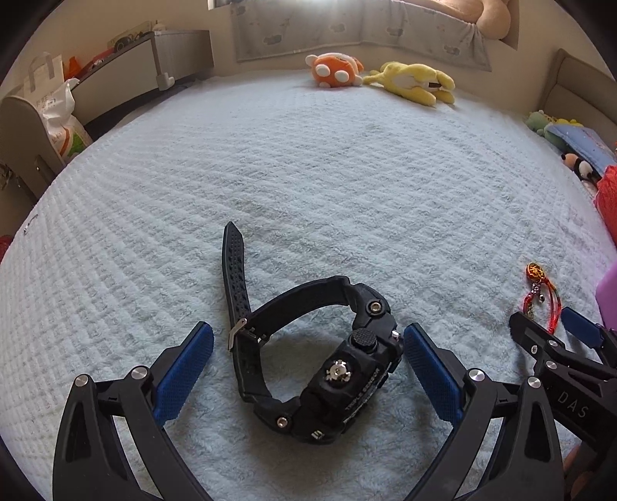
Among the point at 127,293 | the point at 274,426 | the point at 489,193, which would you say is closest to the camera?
the point at 274,426

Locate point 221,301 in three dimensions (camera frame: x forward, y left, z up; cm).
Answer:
(12.9, 5.1, -2.5)

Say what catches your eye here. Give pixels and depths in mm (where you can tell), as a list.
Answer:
- grey cabinet (147,65)
- yellow plush (413,83): 405 mm
- orange plush (335,71): 443 mm
- bag (58,111)

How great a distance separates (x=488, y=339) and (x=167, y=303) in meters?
0.20

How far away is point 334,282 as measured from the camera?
0.323ft

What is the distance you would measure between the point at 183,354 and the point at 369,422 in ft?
0.28

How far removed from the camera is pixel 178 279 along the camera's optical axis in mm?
138

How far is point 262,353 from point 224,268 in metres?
0.05

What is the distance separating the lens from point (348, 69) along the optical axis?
44.9 cm

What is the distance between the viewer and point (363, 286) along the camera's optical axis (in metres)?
0.09

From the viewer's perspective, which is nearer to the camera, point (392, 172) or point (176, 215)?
point (176, 215)

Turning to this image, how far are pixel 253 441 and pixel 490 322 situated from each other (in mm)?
147

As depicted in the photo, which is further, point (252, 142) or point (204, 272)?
point (252, 142)

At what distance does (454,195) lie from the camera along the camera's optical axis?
19.2 cm

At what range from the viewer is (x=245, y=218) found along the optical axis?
0.562 feet

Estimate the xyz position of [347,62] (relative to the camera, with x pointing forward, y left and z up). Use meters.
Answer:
(0.443, -0.099, 0.497)

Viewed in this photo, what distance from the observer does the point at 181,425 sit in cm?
8.2

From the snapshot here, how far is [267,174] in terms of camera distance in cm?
20.8
